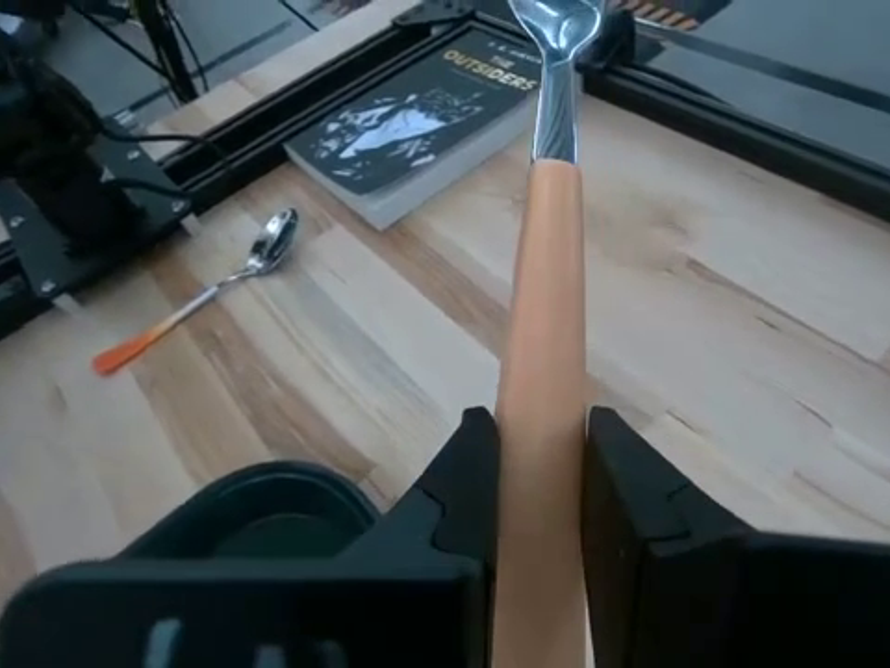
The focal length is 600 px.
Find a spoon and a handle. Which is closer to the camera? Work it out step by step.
Spoon: at (273, 242), depth ~ 44.2 cm
Handle: at (540, 388), depth ~ 10.5 cm
Comparison: 10.5 < 44.2
Answer: handle
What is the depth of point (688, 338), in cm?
33.9
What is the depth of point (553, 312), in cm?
10.9
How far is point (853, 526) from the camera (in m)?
0.265
